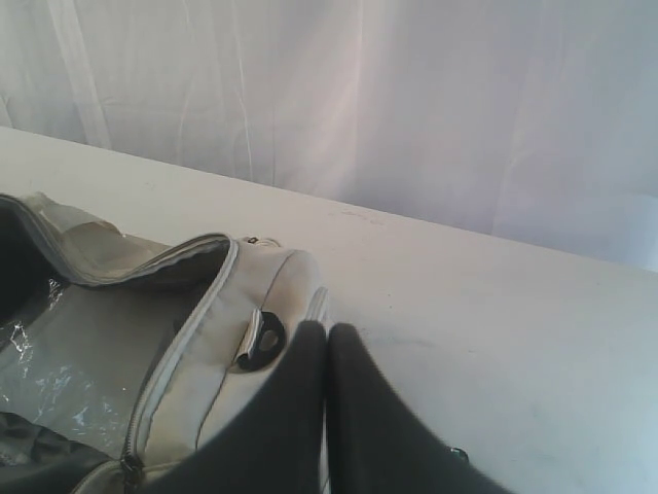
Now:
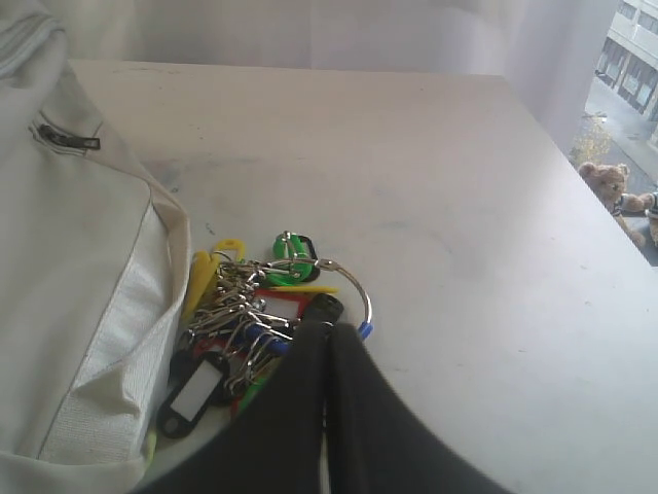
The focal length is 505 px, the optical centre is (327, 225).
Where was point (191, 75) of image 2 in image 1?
[389, 228]
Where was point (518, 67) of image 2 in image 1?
out of view
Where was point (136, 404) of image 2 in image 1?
out of view
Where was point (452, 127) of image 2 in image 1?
[624, 344]
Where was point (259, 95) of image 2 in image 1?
[443, 263]
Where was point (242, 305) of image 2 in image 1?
out of view
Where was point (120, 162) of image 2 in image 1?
hidden
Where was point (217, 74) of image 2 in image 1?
[410, 230]
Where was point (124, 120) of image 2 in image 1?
[333, 275]
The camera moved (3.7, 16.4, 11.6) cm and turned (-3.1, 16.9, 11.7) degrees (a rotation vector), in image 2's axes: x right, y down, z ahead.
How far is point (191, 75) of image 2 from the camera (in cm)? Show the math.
Match in image 1: (389, 228)
Lens distortion: small
Corrected for the turn = (389, 228) rotated by (3.1, -16.9, -11.7) degrees = (236, 203)
Disparity in y = 203 - 75 = 128 px
Pixels from centre = 203 - 225 = -22 px
Depth = (focal length * move down - pixels from centre * move ahead) / disparity = (505 * 16.4 - (-22) * 11.6) / 128 = (8282 - (-255.2)) / 128 = 8537.2 / 128 = 66.7 cm
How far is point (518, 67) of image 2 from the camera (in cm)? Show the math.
Match in image 1: out of view, so can't triangulate
Estimated depth ≈ 77.3 cm
